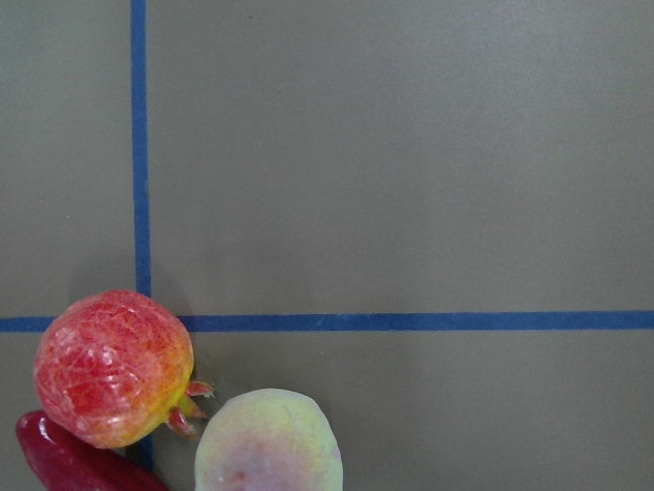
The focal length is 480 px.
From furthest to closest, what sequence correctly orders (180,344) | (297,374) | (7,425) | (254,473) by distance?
(7,425), (297,374), (180,344), (254,473)

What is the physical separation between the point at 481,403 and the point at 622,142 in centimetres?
16.2

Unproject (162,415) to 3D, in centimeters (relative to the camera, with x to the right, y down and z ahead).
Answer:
(-8.4, 8.7, 24.5)

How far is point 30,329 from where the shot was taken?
30.7 cm

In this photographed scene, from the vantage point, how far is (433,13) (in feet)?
0.907

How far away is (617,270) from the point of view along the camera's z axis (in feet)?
0.842

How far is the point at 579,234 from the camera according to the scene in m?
0.260

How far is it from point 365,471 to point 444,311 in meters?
0.102

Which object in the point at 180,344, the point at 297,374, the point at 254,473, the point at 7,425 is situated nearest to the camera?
the point at 254,473

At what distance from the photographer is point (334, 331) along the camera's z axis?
10.95 inches

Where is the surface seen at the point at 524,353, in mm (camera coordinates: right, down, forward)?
(108, 59, 262)

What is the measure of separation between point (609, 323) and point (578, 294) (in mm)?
22

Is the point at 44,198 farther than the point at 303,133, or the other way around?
the point at 44,198

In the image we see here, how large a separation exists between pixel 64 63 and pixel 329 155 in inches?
7.41

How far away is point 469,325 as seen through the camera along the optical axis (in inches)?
10.52

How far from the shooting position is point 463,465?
0.868 feet

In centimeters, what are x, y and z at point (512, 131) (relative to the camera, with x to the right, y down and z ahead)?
(10.4, -6.4, 26.7)

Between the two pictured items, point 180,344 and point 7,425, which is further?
point 7,425

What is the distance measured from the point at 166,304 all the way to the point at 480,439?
0.654ft

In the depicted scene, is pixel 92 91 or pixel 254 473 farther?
pixel 92 91

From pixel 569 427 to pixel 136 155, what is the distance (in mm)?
299

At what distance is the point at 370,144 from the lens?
0.916ft

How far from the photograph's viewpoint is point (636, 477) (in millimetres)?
251
